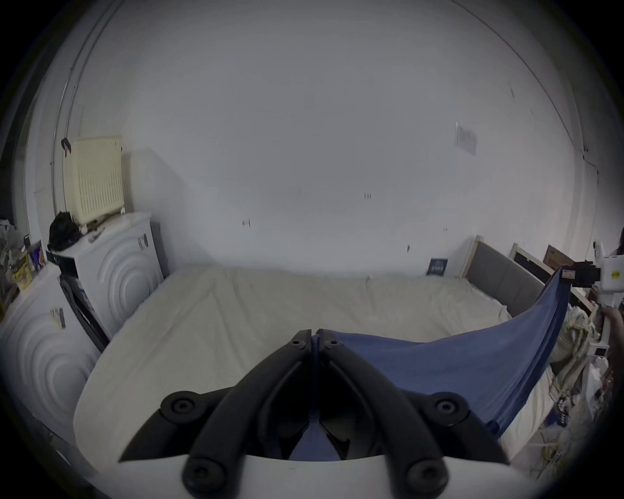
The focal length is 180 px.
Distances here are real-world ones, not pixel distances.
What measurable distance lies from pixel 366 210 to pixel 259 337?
2.642ft

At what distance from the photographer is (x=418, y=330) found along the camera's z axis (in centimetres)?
66.1

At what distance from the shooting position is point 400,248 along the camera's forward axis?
1.071 metres

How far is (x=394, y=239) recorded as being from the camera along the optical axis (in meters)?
1.047

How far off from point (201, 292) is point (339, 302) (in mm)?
646

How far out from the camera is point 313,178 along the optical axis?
34.92 inches

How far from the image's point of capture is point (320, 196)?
926 mm

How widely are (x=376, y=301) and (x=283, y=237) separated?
58.9 centimetres

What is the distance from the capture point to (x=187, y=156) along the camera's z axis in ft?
2.569

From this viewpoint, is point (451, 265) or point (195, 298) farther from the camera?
point (451, 265)

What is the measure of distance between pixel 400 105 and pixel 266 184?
0.854 meters

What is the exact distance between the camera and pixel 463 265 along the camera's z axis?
44.80 inches

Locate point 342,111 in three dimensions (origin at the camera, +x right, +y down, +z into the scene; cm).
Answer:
(14.8, -68.8, 74.6)

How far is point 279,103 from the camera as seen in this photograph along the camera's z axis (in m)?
0.714

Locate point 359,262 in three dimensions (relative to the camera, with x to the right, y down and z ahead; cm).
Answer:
(28.1, 7.1, 109.0)

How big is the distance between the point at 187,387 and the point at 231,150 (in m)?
1.011

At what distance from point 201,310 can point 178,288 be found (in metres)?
0.229

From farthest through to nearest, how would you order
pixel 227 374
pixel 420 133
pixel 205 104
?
pixel 420 133, pixel 205 104, pixel 227 374

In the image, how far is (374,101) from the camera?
0.719 meters

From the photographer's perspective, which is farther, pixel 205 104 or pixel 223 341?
pixel 205 104

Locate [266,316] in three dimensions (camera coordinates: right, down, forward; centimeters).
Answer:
(-18.3, 26.4, 68.9)

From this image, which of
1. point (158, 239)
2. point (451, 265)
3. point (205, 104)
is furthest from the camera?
point (451, 265)

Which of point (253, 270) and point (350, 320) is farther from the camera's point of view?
point (253, 270)
